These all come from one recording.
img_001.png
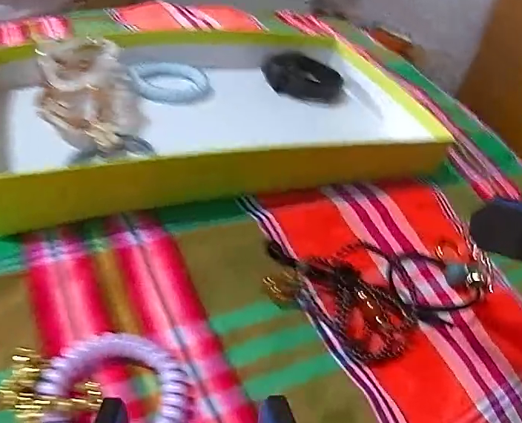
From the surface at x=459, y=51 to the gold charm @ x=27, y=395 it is 63.9 in.
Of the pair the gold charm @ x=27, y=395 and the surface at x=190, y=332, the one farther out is the surface at x=190, y=332.
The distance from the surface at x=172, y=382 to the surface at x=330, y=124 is 8.9 in.
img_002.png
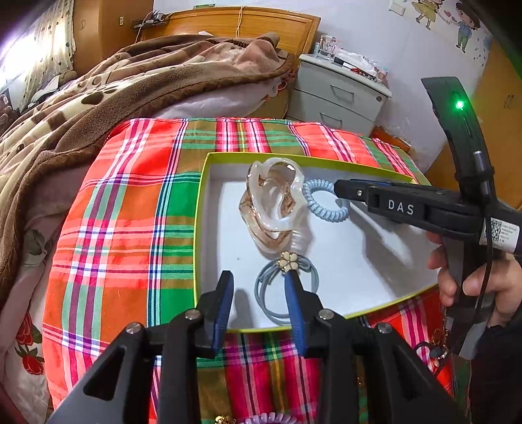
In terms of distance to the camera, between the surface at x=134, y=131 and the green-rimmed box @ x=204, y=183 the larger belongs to the surface at x=134, y=131.
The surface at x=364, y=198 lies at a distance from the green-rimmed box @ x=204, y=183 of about 5.5 in.
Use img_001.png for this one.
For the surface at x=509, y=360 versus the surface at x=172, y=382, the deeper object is the surface at x=509, y=360.
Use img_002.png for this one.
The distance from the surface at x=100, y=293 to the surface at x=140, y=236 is 2.4 in.
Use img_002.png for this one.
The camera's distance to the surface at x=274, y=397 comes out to 3.9 in.
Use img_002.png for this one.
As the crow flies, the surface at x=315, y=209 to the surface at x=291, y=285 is 4.1 in.
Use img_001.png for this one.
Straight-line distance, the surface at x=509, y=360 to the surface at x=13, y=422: 9.1 in.
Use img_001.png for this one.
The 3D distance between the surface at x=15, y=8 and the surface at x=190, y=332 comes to 22.9 in.
